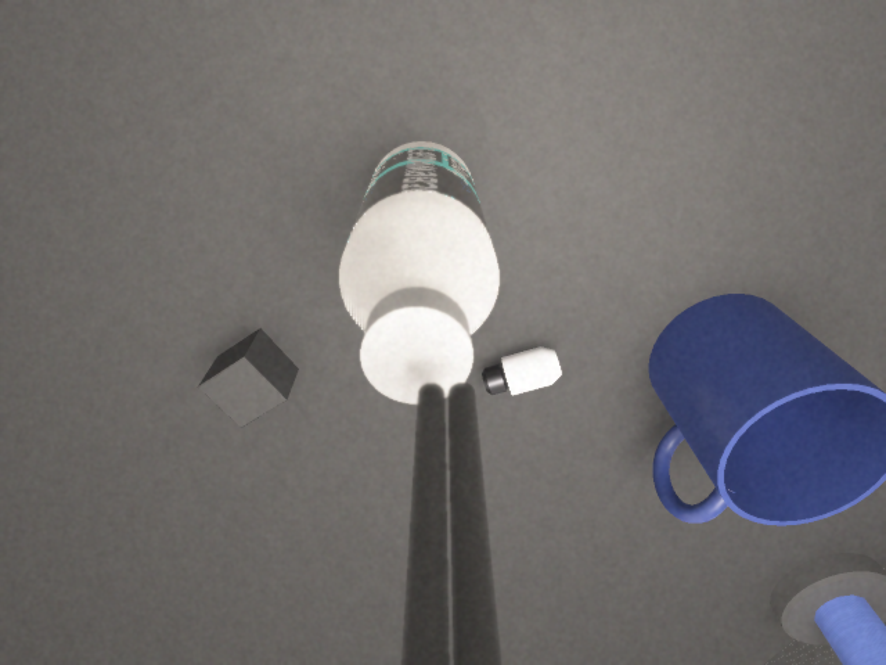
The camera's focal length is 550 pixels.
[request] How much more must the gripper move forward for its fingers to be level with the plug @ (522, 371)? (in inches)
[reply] ~6.5 in
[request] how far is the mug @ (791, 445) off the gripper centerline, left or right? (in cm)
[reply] 19.9 cm to the right
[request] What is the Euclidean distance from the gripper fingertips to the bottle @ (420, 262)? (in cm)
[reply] ~5.1 cm
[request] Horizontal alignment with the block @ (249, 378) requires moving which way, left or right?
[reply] left
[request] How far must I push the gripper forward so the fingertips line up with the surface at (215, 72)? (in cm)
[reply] ~18.3 cm
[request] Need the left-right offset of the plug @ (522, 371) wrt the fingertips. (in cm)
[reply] 4.6 cm to the right
